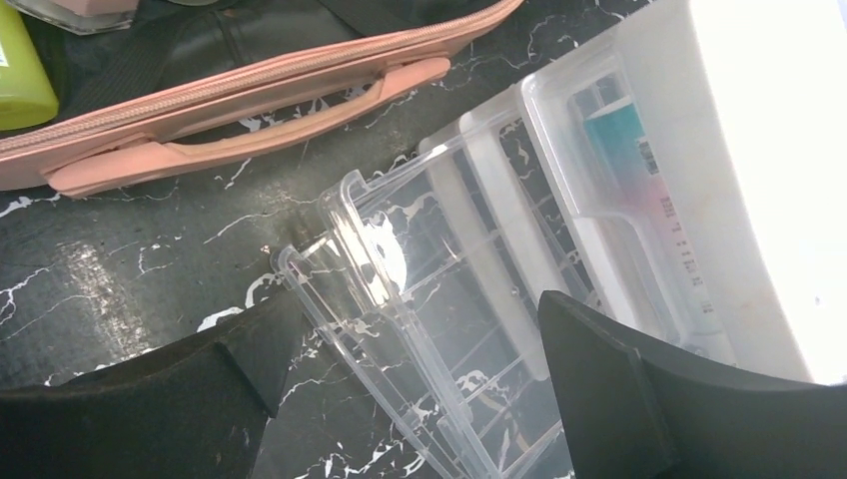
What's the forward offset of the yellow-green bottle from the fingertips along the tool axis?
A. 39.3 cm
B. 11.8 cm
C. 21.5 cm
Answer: B.
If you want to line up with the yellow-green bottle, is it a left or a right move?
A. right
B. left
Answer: B.
